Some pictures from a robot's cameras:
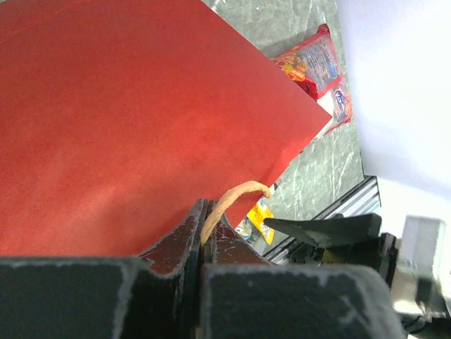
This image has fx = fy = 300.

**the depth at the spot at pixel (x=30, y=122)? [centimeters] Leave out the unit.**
18.3

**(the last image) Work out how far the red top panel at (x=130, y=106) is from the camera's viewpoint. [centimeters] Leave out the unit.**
20.5

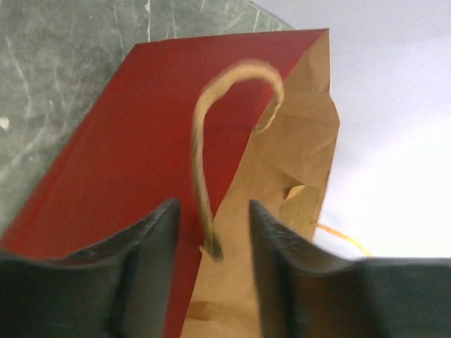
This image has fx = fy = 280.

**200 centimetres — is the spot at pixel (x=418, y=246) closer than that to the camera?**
yes

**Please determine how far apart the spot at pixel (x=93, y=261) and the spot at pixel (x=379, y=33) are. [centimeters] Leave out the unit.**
85.3

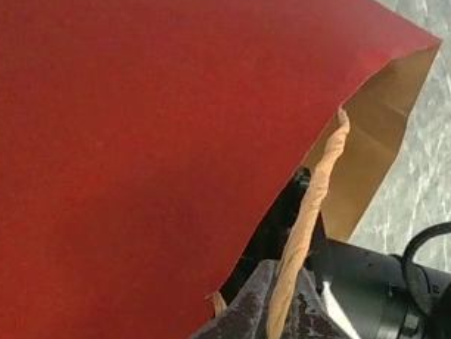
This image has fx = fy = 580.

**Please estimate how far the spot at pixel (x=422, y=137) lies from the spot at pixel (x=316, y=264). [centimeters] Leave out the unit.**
51.4

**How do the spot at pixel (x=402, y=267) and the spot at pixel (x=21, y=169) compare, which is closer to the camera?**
spot at pixel (x=21, y=169)

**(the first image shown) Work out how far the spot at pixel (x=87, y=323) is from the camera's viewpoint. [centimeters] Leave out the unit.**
3.1

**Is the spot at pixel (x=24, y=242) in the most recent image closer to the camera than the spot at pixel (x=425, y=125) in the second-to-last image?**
yes

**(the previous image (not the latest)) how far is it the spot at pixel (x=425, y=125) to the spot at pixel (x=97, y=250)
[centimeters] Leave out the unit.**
86.0

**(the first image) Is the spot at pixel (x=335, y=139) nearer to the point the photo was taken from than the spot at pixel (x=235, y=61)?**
no

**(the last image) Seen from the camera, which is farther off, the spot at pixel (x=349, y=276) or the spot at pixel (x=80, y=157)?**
spot at pixel (x=349, y=276)

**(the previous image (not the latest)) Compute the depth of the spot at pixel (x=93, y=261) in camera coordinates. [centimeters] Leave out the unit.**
6.7

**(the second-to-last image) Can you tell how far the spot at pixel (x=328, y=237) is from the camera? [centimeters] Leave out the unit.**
91.6

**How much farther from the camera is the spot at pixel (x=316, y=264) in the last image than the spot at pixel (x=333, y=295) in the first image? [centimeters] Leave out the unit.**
19.7

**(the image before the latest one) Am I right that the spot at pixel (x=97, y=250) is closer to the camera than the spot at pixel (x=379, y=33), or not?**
yes

